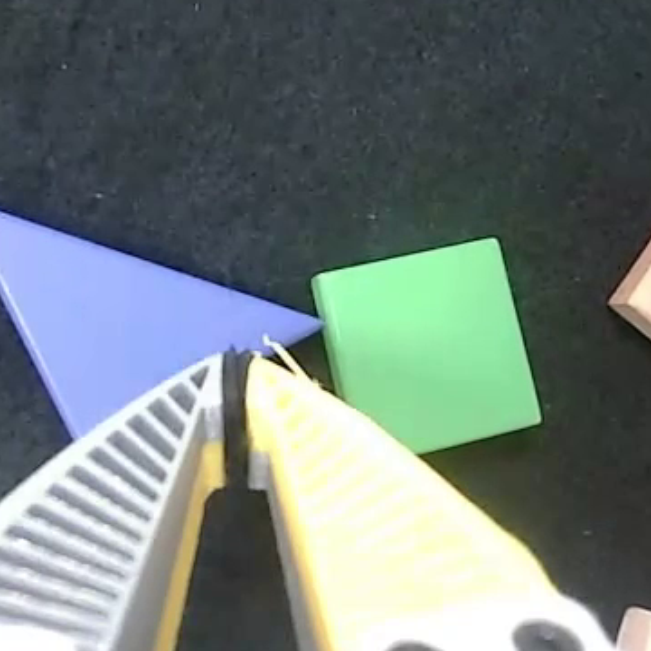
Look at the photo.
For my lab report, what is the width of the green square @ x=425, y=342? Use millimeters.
36
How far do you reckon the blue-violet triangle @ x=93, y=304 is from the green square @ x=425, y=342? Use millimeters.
59
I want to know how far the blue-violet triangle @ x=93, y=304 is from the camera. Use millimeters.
140
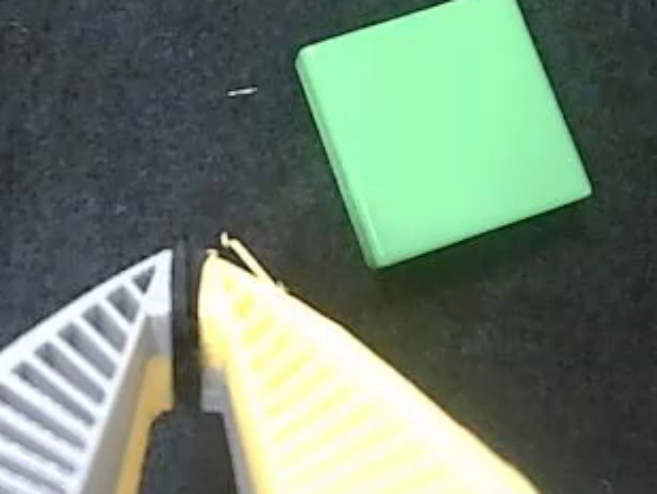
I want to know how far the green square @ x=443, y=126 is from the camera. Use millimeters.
145
